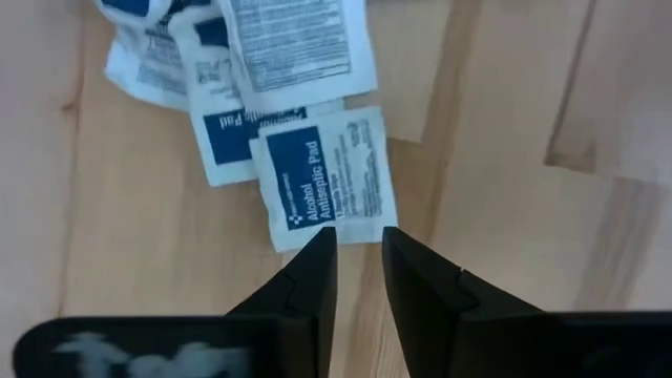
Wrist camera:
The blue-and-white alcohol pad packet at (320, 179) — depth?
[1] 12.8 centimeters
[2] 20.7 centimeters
1
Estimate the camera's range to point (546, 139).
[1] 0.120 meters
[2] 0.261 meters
1
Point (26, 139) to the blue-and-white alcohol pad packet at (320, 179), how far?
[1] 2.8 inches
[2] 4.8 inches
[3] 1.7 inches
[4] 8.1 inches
2
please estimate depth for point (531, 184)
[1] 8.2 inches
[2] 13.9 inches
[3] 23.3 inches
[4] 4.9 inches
4
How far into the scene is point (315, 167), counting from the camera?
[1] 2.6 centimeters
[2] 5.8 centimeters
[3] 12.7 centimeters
3
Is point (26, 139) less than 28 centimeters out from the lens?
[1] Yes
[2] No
1
